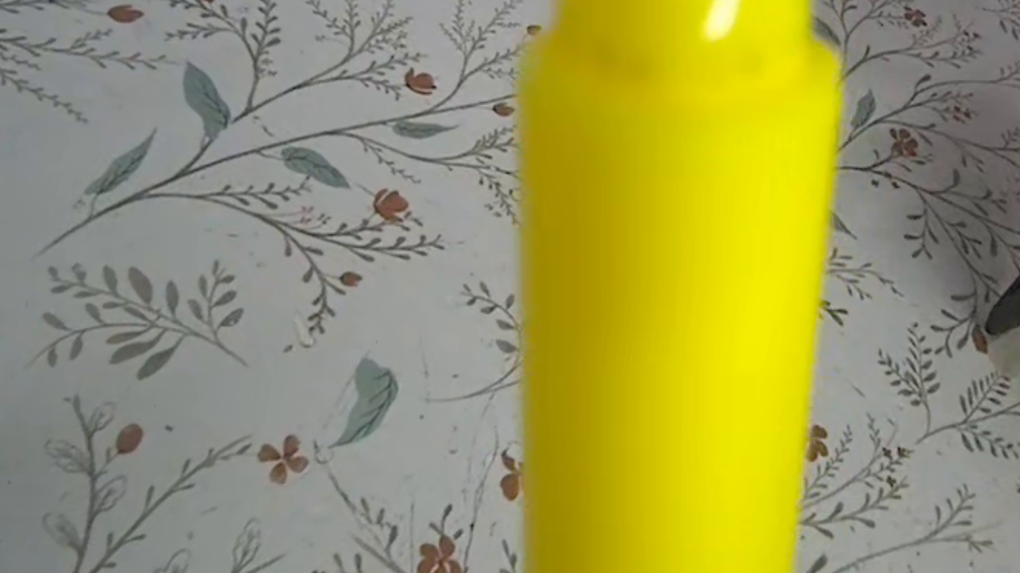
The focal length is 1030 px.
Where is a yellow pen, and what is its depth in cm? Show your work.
Pixel: (677, 90)
Endpoints: (523, 215), (826, 215)
Size in the image = 826 - 523 = 303 px
Actual size ≈ 1.4 cm
Distance = focal length · actual size / size in the image = 1030 · 1.4 / 303 = 4.8 cm
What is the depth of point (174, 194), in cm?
31.2
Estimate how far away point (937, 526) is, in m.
0.358
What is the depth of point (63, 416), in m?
0.266
